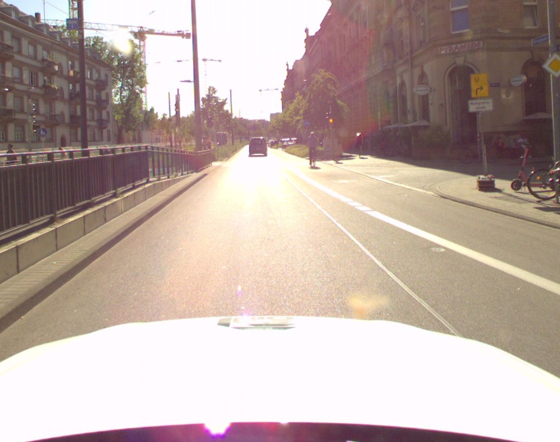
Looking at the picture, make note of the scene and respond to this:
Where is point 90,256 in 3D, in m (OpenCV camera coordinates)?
(-2.41, 0.43, 5.93)

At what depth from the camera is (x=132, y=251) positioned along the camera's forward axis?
650 centimetres

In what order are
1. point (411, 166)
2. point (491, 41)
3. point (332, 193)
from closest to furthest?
point (332, 193) < point (411, 166) < point (491, 41)

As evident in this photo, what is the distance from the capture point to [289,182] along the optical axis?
15.9 m

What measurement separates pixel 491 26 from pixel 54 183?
79.4ft

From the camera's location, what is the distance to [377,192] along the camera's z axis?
1287 centimetres

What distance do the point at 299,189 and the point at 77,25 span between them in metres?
7.84

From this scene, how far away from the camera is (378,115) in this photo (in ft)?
132

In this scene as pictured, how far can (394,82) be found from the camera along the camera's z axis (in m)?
33.4

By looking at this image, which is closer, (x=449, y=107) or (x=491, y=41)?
(x=491, y=41)

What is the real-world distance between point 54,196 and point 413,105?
27152 millimetres

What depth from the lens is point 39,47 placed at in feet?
168

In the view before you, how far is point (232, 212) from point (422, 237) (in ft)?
12.9

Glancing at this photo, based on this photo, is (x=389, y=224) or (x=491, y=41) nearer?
(x=389, y=224)

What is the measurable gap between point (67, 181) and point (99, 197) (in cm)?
149

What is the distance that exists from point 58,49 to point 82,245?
199 feet

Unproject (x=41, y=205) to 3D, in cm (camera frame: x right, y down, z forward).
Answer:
(-306, -20, 584)

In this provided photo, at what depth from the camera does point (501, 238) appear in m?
7.29

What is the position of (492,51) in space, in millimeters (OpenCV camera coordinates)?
(10905, -8633, 23719)

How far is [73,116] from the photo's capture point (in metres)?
60.5

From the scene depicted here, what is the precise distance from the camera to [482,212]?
9.54 meters

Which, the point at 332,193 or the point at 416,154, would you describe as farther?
the point at 416,154

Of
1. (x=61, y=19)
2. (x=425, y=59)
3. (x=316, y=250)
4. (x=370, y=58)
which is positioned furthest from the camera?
(x=370, y=58)
